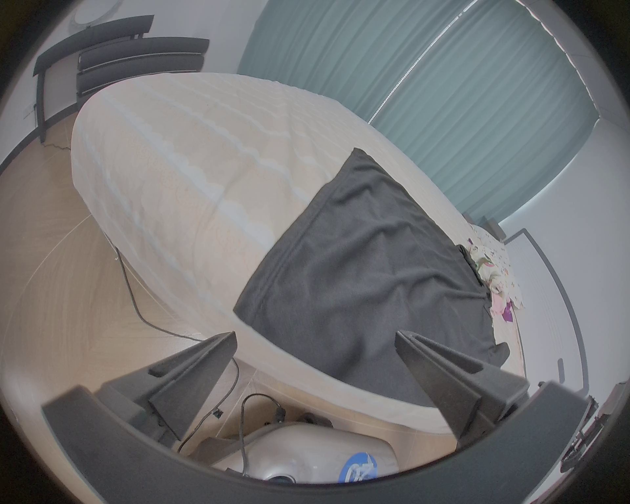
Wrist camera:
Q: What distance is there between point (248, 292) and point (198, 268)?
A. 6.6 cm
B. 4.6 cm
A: B
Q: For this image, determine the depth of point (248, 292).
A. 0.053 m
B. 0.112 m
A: B
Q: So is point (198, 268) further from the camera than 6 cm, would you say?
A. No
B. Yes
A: B
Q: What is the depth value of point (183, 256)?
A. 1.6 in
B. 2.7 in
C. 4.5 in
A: C
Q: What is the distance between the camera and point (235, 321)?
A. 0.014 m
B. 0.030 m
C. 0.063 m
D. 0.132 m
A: D
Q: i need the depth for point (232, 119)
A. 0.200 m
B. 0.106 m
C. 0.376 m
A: A
